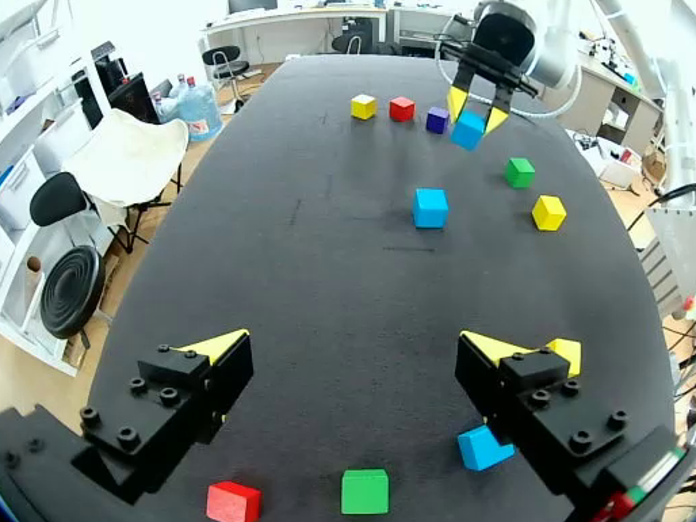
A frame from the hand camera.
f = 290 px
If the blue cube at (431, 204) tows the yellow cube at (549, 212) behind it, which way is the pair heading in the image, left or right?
left
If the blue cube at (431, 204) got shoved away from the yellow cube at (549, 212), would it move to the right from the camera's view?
no
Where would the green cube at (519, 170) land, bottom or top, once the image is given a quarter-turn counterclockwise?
top
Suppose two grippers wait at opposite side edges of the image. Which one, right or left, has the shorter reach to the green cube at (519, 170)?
right
